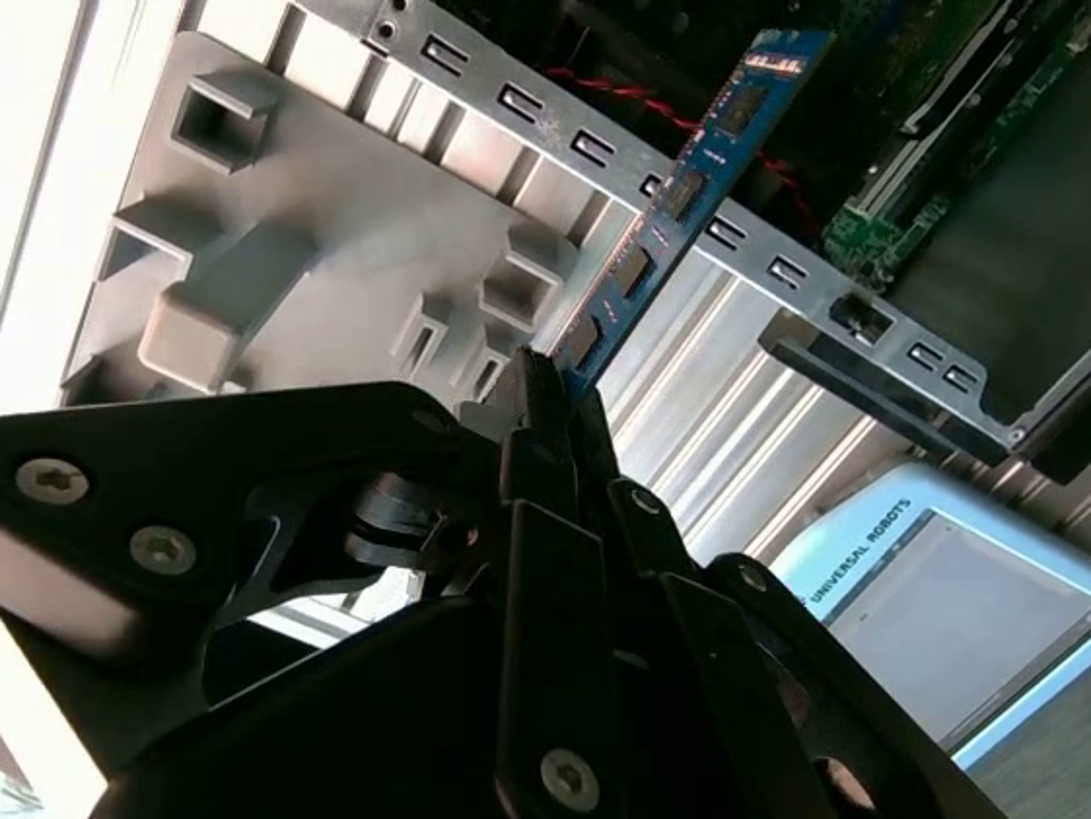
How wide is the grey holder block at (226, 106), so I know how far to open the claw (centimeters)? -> roughly 3.7 centimeters
